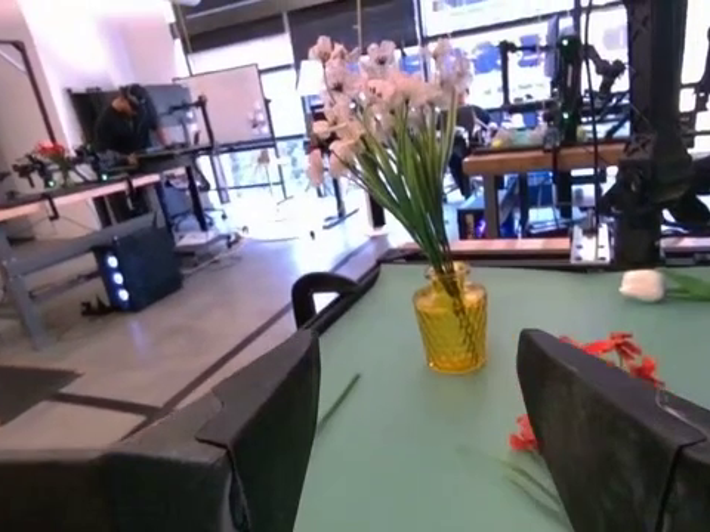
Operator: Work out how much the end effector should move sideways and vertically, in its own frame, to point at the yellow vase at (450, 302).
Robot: It's 6.1 centimetres right and 13.0 centimetres down in the gripper's frame.
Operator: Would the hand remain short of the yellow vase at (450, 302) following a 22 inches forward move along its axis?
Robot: No
